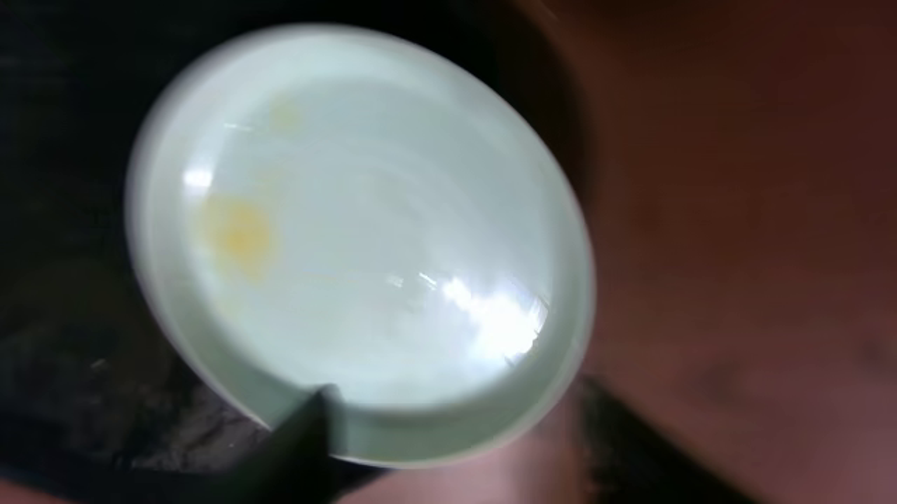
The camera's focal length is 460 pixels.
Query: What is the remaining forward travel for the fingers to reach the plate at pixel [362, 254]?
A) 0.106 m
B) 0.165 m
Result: A) 0.106 m
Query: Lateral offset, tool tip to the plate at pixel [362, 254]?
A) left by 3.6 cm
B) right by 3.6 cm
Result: A) left by 3.6 cm
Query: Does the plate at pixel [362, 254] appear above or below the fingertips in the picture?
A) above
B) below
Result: A) above
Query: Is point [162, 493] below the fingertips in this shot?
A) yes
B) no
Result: A) yes
